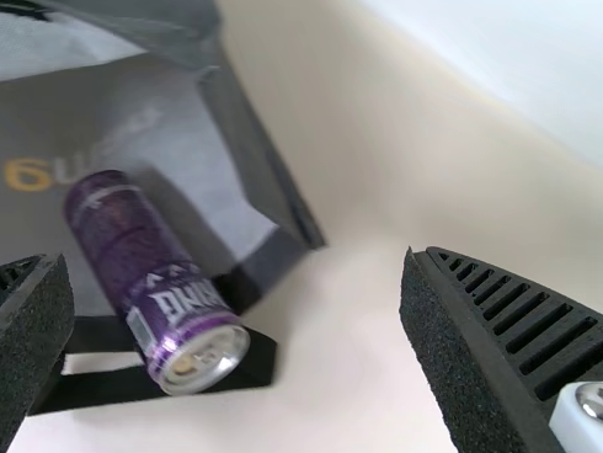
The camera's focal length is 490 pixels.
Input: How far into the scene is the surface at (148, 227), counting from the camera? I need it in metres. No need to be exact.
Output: Estimated at 0.31 m.
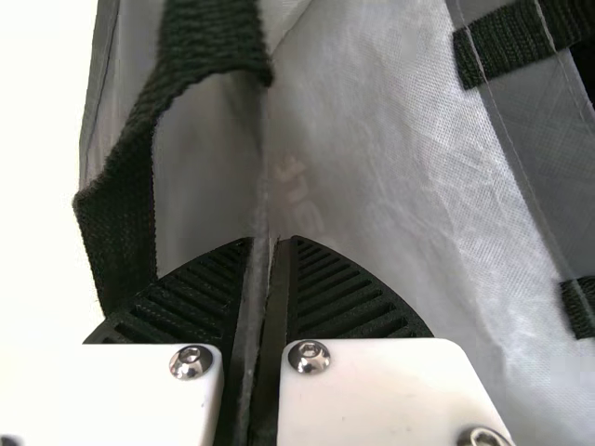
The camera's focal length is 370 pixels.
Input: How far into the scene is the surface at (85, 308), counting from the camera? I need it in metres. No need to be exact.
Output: Estimated at 0.38 m.
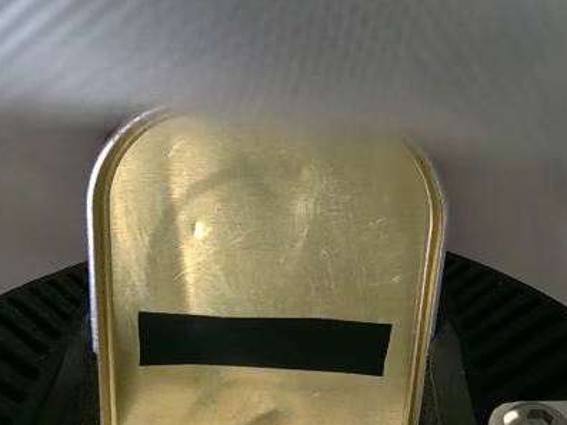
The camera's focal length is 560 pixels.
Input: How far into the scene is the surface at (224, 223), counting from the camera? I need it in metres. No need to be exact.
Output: Estimated at 0.09 m.
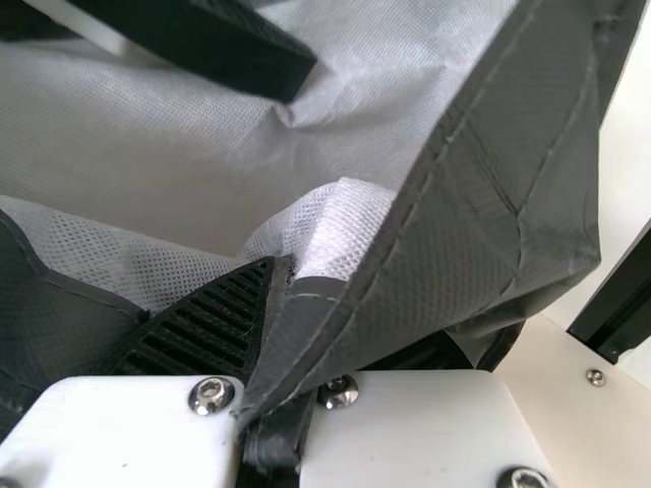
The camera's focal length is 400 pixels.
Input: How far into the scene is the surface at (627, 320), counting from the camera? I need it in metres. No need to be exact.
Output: Estimated at 0.28 m.
